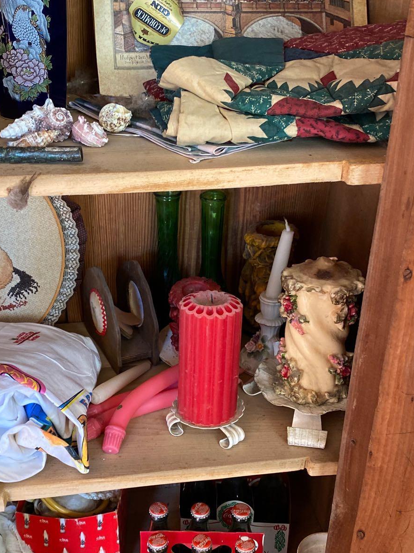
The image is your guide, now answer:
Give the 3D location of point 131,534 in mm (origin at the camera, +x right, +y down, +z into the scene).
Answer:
(-150, 510, 1366)

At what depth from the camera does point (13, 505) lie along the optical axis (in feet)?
4.08

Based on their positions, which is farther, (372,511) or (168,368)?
(168,368)

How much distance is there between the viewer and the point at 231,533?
118 cm

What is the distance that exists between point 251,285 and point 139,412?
31 cm

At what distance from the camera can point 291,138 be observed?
2.90ft

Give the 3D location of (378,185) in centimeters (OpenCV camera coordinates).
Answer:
(27, -14, 112)

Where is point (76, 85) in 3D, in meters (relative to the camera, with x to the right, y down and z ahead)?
(-0.20, -0.29, 1.08)

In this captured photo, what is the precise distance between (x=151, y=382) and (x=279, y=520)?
0.44m

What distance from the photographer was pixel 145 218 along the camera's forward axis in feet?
4.16

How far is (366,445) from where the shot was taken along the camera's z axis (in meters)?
0.91

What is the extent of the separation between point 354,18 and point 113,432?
0.73m

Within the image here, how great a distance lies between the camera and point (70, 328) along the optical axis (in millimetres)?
1277

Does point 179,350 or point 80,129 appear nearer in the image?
point 80,129

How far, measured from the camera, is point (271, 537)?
1331 millimetres

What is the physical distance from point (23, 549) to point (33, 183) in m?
0.76

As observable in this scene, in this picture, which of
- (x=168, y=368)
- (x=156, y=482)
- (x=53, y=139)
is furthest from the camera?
(x=168, y=368)

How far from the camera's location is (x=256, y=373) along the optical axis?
3.72ft

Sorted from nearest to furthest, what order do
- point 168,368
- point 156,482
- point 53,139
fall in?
point 53,139 → point 156,482 → point 168,368

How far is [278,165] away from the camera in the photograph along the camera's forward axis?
2.71 ft

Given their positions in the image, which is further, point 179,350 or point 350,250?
point 350,250

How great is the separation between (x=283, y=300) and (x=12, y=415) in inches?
16.7

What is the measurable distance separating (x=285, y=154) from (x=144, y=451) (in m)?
0.48
